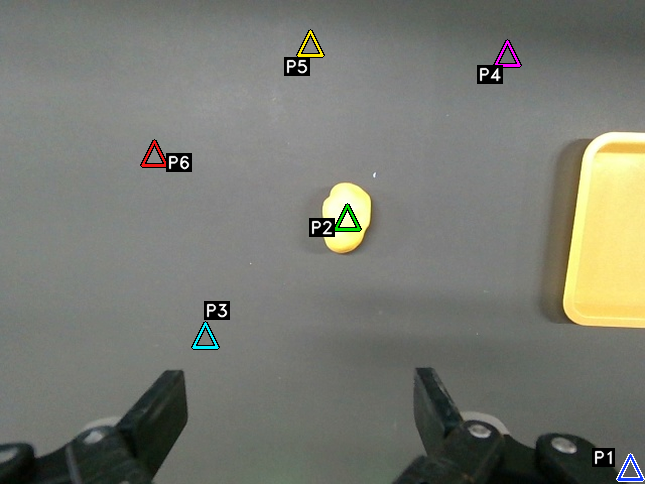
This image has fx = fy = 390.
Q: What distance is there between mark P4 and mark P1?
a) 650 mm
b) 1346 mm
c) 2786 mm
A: a) 650 mm
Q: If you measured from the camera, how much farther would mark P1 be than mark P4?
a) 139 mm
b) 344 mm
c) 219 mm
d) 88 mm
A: d) 88 mm
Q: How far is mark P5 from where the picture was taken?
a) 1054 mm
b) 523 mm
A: b) 523 mm
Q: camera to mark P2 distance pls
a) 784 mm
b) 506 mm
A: b) 506 mm
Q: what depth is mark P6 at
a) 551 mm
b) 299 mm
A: a) 551 mm
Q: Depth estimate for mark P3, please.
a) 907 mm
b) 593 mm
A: b) 593 mm
